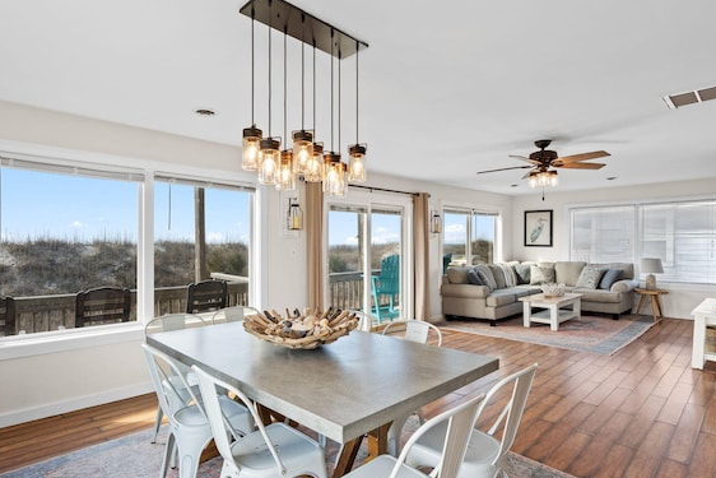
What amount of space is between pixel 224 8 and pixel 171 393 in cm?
206

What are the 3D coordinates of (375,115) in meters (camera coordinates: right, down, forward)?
(0.14, -1.04, 3.57)

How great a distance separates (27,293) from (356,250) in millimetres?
3939

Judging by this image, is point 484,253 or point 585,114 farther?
point 484,253

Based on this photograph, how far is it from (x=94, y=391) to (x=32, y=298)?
92cm

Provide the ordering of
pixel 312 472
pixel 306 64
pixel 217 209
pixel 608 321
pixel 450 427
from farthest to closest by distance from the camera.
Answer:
pixel 608 321 → pixel 217 209 → pixel 306 64 → pixel 312 472 → pixel 450 427

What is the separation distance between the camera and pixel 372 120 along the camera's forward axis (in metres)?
3.71

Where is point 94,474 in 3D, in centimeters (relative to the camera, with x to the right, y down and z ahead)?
(-155, 138, 245)

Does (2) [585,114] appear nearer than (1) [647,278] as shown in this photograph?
Yes

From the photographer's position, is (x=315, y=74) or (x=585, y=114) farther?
(x=585, y=114)

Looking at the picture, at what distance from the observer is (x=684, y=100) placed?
324 centimetres

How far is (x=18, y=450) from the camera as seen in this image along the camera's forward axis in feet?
8.98

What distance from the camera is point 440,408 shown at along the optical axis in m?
3.47

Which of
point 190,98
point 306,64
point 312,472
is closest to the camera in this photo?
point 312,472

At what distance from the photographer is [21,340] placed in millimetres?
3247

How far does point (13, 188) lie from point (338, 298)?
12.8ft

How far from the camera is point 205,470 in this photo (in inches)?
98.3

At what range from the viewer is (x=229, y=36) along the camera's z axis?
2.20m

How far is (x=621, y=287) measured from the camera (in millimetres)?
7426

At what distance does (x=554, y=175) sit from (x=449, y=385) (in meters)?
3.54

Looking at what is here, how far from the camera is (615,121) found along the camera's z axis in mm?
3807

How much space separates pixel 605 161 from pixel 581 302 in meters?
3.14

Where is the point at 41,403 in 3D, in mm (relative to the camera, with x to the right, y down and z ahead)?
(-2476, 1284, 3241)
